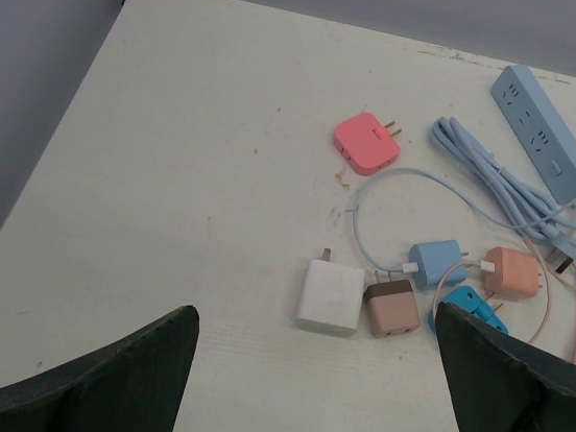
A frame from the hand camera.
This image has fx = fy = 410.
- Along the gripper's pointing direction, how far is the fingertip plane from the plug at pixel [365, 141] in centimetres? Reply in plain English.
- Looking down the gripper's axis, the fingertips are behind the plug at pixel [365, 141] by 29.3 cm.
- is the gripper right of the plug at pixel [365, 141]
Reply YES or NO.
- NO
